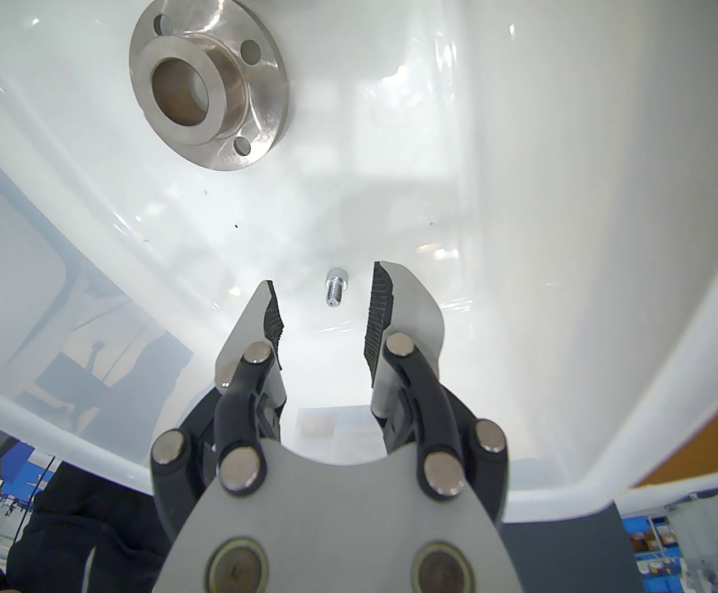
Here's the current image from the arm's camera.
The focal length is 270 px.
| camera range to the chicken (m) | can't see any chicken |
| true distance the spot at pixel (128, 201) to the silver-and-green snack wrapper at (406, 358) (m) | not in the image |
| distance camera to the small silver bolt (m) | 0.147 |
